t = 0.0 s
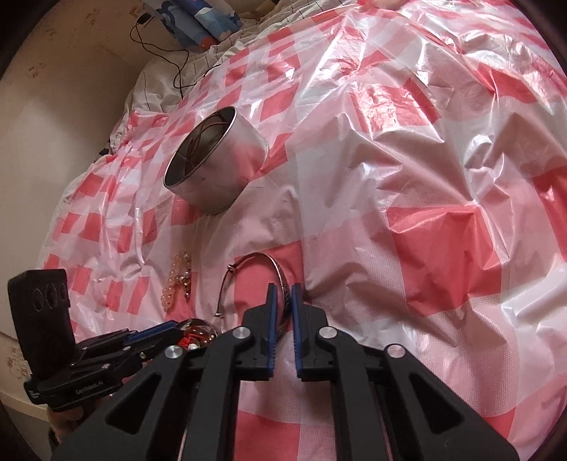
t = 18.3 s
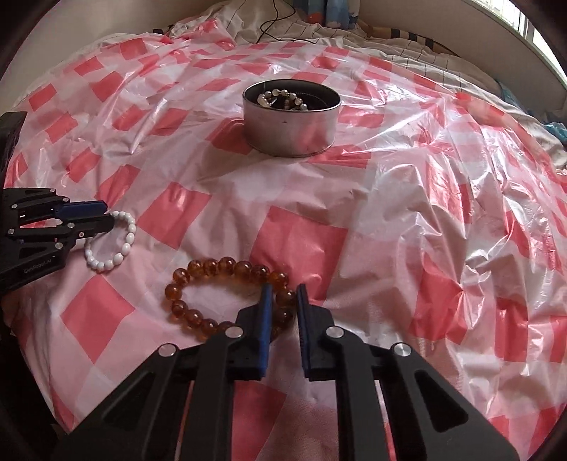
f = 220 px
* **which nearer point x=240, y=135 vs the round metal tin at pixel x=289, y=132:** round metal tin at pixel x=289, y=132
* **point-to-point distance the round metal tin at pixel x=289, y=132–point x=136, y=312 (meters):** 0.183
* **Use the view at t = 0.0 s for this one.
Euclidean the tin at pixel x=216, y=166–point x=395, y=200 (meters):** 0.128
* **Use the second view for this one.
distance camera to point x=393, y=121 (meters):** 0.224
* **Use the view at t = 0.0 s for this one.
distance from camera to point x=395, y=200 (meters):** 0.093
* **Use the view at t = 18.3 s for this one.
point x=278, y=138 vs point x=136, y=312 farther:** point x=278, y=138
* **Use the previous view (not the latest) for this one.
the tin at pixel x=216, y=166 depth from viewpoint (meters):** 0.156
